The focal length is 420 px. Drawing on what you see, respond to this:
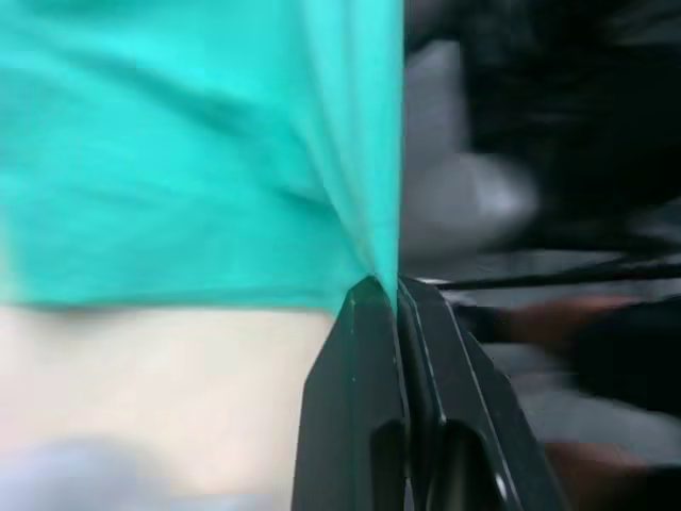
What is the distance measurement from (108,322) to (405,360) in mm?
139

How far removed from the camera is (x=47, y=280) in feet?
0.518

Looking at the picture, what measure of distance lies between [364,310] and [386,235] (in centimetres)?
1.7

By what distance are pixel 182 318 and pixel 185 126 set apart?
80mm

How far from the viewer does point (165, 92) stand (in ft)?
0.565

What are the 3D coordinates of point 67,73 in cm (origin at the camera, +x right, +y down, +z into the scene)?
(-11.1, -7.3, 17.0)

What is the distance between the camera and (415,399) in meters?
0.063

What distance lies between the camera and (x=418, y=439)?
0.062 metres

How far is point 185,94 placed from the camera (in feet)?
0.562

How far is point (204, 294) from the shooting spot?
6.60 inches

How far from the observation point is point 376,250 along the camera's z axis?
83 mm

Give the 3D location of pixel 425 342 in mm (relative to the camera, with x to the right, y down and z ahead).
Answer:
(14, 14, 66)

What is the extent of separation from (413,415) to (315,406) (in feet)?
0.049

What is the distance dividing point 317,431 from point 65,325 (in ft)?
0.482

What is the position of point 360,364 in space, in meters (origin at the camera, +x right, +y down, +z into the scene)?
(0.003, 0.017, 0.063)

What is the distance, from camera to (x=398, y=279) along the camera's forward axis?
0.082m

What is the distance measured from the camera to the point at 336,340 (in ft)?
0.231

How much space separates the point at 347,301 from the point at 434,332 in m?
0.017
